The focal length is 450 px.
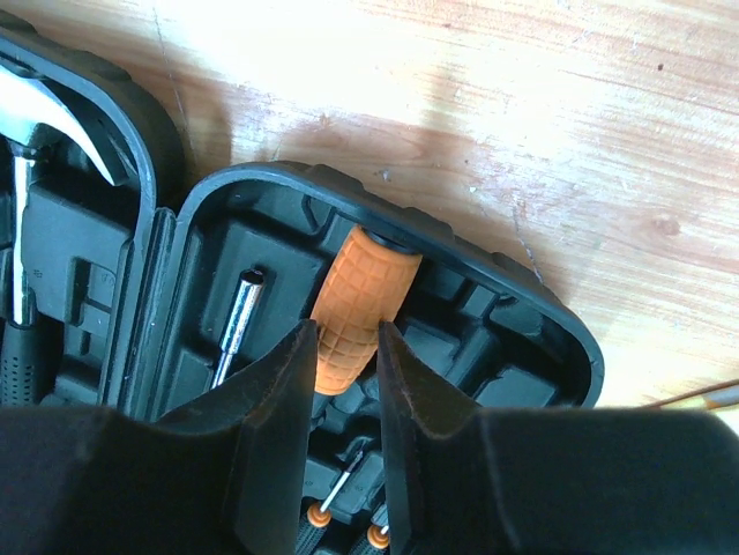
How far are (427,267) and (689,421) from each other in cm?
12.4

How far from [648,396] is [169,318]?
7.28 inches

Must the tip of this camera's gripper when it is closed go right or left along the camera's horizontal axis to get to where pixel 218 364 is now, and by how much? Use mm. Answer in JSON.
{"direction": "left", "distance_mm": 52}

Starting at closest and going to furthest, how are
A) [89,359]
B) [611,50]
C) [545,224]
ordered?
[611,50], [545,224], [89,359]

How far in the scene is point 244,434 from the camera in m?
0.06

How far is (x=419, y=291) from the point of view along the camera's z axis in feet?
0.53

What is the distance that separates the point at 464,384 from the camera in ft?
0.52

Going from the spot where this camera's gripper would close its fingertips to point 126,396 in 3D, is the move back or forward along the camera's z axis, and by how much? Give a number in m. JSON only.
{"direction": "forward", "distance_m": 0.033}

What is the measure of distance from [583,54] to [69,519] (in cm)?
15.1

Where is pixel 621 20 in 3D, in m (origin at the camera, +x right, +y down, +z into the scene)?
(0.071, -0.070, 0.123)

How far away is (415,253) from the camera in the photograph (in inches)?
5.49

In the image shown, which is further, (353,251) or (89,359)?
(89,359)

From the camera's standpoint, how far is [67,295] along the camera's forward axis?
0.17 metres

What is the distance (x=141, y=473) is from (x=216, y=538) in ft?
0.09

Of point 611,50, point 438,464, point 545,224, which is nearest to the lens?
point 438,464

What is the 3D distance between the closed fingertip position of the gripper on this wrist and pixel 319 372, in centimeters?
1.9

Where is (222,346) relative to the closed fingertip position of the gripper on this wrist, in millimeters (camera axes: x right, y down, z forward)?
(-49, 8, 22)

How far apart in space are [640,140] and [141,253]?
0.16 meters

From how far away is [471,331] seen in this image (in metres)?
0.16

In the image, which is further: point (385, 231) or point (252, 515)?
point (385, 231)

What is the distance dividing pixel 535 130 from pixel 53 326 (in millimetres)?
210

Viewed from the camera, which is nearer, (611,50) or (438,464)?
(438,464)

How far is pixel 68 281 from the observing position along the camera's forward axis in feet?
0.54

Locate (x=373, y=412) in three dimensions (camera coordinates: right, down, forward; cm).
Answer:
(0.3, 5.8, 18.8)

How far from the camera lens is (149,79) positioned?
0.15 m

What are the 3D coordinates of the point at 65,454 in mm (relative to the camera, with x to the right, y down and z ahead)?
(-22, 13, 32)

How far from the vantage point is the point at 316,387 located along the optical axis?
160mm
